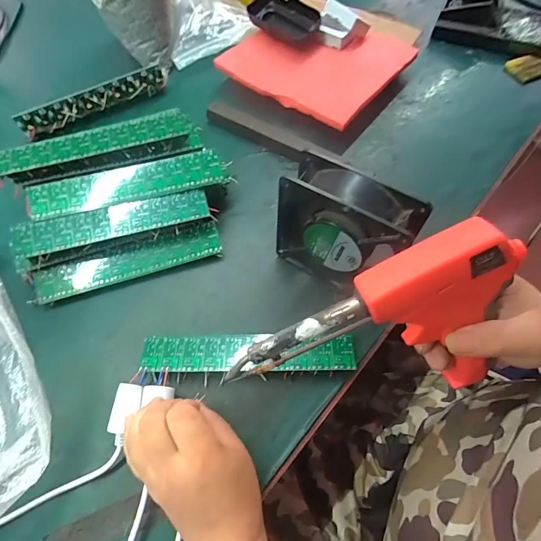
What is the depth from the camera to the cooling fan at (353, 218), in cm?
34.1
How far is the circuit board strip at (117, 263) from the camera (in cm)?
40.1
